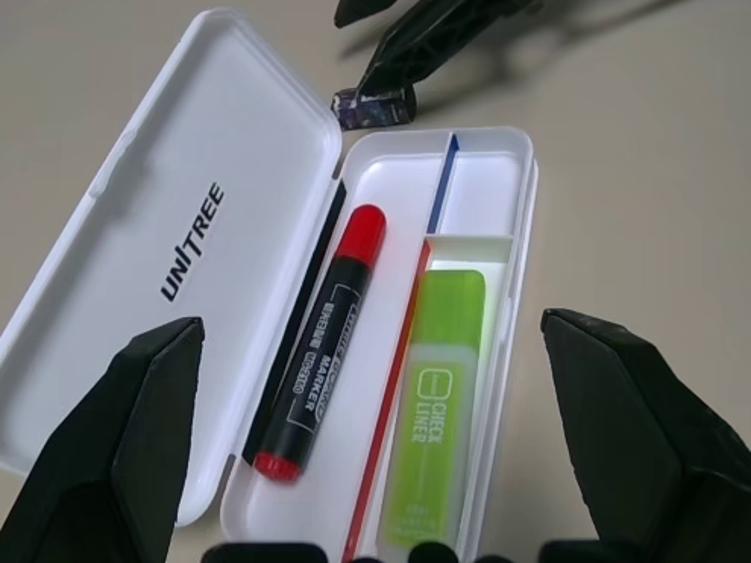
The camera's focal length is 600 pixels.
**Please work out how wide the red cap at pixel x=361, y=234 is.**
1.6 centimetres.

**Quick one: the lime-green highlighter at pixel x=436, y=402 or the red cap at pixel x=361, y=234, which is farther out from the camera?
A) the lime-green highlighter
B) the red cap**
B) the red cap

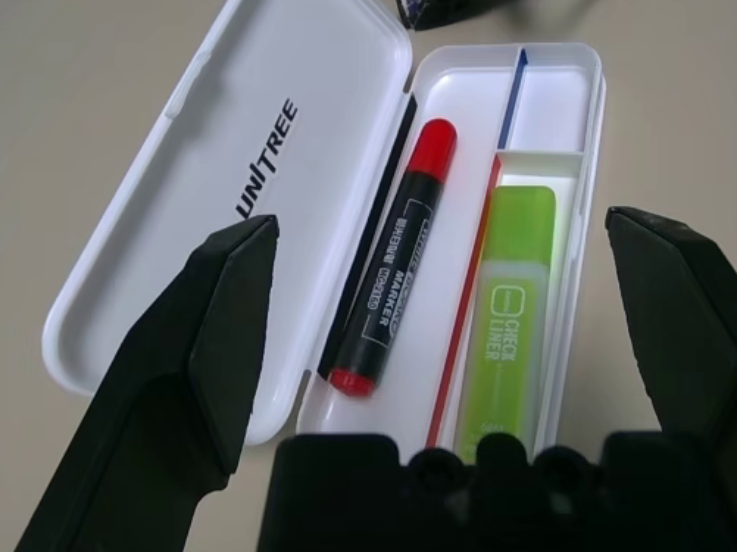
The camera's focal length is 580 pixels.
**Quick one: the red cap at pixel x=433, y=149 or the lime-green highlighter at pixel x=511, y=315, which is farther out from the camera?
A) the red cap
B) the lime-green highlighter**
A) the red cap

